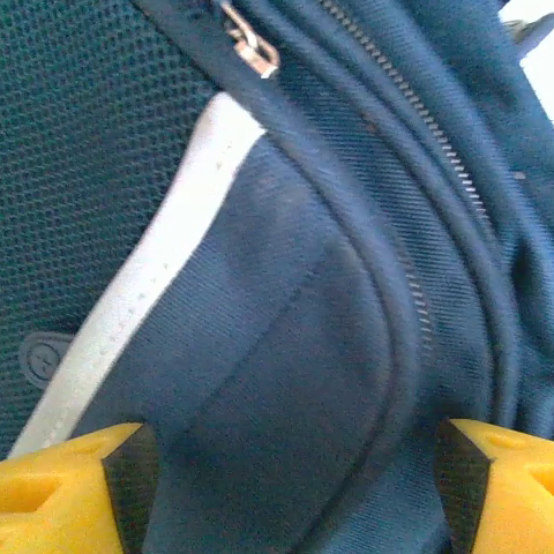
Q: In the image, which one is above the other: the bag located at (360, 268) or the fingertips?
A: The bag located at (360, 268).
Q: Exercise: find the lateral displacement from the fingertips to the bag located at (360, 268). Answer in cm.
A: Right by 1.2 centimeters.
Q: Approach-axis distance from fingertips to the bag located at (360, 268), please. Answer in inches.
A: About 0.3 inches.
